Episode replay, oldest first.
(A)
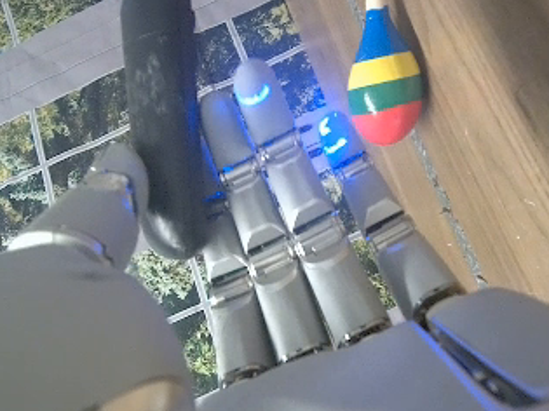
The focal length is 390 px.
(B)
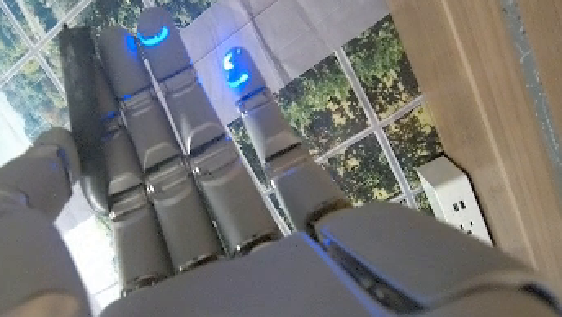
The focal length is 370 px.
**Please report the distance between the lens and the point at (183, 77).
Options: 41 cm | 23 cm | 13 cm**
13 cm

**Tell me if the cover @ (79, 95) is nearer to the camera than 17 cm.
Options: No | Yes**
Yes

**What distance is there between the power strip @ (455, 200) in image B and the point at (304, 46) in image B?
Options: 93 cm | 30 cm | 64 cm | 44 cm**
30 cm

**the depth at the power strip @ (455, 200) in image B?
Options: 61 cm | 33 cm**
61 cm

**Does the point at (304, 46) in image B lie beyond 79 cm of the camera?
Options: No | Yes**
No

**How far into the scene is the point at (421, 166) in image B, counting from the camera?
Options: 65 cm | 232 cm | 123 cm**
65 cm

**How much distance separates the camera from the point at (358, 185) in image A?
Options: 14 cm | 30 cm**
14 cm

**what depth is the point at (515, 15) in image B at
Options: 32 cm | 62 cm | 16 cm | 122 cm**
32 cm

